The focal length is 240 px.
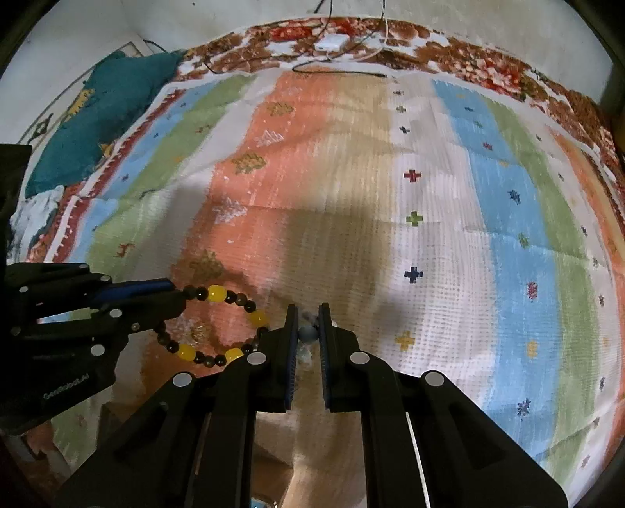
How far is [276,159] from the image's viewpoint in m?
0.269

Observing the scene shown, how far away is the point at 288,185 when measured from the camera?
9.96 inches

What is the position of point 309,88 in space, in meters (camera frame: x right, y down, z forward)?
(-0.004, -0.298, 0.354)

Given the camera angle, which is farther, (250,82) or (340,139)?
(250,82)

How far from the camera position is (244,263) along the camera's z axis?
0.216 meters

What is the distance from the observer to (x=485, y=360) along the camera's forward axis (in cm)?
14.9

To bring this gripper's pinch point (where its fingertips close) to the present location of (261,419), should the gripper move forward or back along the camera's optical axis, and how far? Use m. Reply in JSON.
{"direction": "forward", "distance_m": 0.023}

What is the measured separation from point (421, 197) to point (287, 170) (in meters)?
0.150

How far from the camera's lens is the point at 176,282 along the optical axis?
21.4 cm

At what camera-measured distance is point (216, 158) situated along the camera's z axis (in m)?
0.291

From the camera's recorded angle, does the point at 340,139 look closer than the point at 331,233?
No

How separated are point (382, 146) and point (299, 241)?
0.168 m

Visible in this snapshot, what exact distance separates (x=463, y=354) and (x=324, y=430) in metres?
0.125

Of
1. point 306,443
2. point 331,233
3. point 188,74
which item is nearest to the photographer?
point 306,443

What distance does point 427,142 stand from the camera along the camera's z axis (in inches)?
10.56

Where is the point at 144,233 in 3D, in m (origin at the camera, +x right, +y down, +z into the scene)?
(-0.209, -0.029, 0.248)

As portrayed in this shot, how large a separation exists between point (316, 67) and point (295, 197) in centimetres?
38.7

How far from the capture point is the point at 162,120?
399 mm

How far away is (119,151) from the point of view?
1.243 ft

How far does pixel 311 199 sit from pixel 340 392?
20.1 cm

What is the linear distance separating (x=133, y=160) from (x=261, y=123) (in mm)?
273

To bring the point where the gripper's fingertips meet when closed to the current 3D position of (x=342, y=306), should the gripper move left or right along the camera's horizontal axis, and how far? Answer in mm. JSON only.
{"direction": "right", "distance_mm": 24}

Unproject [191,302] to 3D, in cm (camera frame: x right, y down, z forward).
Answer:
(-11.2, 4.3, 20.3)

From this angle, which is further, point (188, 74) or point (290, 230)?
point (188, 74)

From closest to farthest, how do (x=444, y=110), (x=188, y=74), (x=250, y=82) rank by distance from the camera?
(x=444, y=110) → (x=250, y=82) → (x=188, y=74)

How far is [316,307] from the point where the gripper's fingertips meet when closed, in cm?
6.2

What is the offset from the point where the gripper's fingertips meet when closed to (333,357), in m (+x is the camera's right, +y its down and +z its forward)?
(0.007, 0.000, -0.048)
